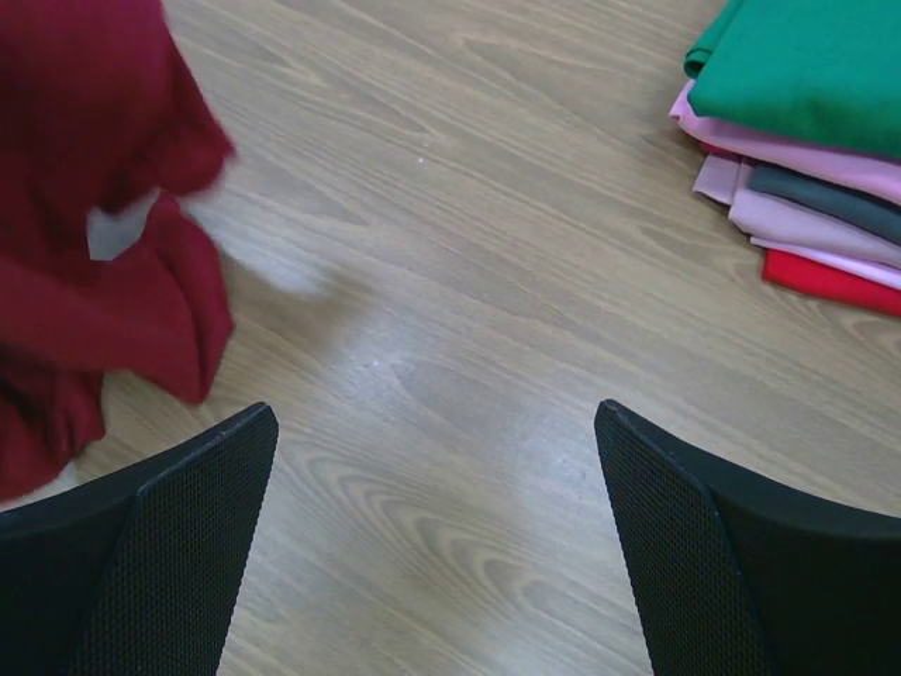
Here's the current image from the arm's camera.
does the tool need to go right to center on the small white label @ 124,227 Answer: no
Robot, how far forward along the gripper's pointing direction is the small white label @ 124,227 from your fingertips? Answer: 0.192 metres
